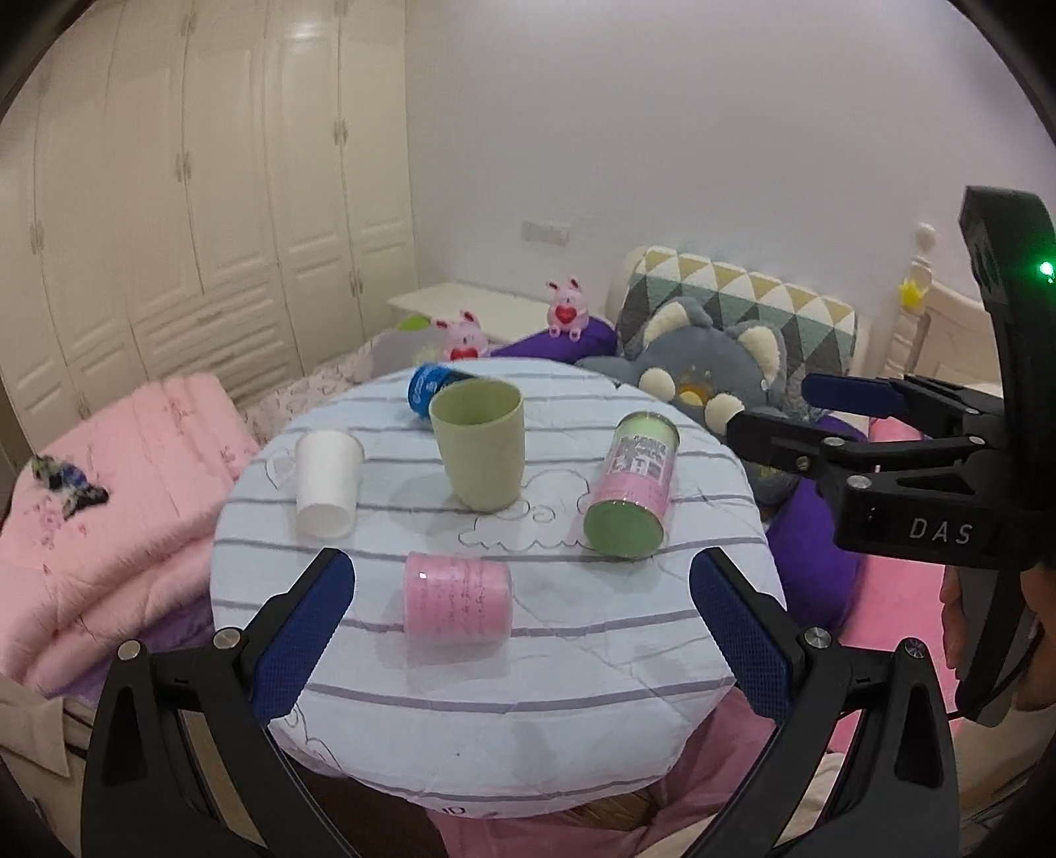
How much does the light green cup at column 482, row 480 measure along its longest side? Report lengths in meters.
0.120 meters
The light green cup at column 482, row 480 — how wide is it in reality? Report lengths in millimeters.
70 millimeters
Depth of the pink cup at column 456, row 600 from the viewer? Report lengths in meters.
0.235 meters
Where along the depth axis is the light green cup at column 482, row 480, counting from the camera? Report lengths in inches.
13.4 inches
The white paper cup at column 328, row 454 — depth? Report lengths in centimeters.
34.2 centimeters
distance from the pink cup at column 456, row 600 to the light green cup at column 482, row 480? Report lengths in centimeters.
12.3 centimeters
